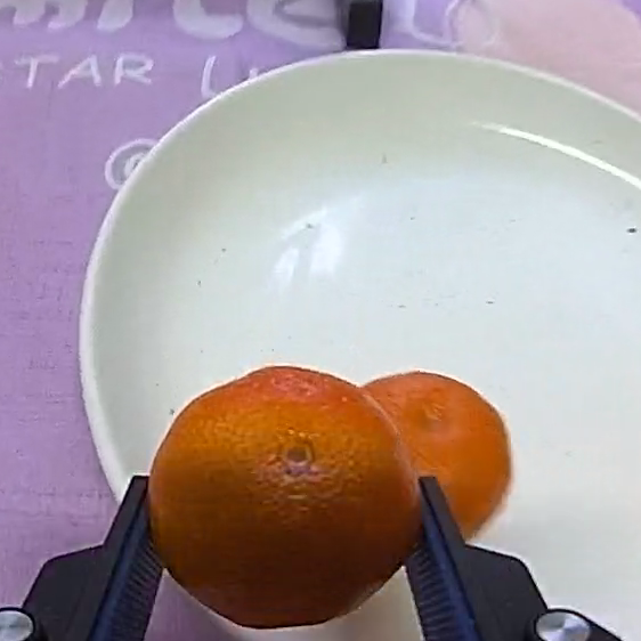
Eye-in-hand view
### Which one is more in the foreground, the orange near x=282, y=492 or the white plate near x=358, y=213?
the orange

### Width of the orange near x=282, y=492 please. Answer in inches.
approximately 1.6in

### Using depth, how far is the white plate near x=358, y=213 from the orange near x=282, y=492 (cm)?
approximately 16.3cm

